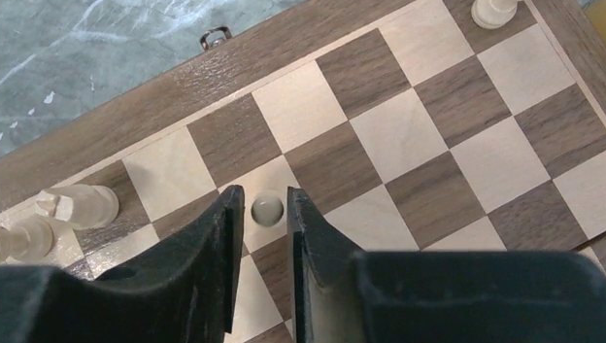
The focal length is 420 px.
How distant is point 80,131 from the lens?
0.174m

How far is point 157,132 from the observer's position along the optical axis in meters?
0.175

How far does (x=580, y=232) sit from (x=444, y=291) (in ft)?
0.573

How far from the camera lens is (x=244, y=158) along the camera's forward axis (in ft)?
0.573

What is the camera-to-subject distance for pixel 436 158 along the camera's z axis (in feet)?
0.578

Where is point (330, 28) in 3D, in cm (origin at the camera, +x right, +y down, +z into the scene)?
(1.2, -6.2, 17.9)

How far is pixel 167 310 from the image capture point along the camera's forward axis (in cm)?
6.2

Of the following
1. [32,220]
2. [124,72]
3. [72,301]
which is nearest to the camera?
[72,301]

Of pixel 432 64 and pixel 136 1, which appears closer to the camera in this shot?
pixel 432 64

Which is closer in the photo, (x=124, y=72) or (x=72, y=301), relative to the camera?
(x=72, y=301)

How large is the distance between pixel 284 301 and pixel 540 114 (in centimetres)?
13.1

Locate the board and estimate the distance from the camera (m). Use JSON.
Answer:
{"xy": [154, 114], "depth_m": 0.175}

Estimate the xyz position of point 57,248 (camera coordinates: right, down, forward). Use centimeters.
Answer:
(-10.2, 3.2, 17.1)

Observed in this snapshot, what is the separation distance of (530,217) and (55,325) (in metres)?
0.179

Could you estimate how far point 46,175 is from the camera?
17.2cm

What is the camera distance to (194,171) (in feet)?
0.571

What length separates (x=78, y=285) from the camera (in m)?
0.040

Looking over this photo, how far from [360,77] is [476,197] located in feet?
0.224
